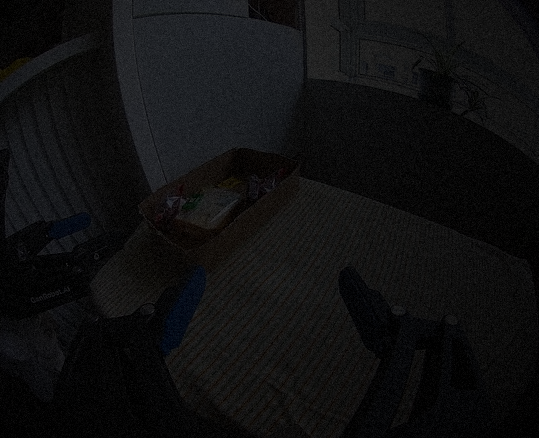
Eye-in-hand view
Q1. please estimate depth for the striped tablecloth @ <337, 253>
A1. 11.4in

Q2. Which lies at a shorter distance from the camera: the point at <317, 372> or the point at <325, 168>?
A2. the point at <317, 372>

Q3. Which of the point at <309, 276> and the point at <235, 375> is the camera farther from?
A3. the point at <309, 276>

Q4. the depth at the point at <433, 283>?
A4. 8.8in

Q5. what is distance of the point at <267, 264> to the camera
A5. 11.0in

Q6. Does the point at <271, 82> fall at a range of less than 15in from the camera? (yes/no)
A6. no

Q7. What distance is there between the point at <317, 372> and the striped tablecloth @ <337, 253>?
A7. 6.7in

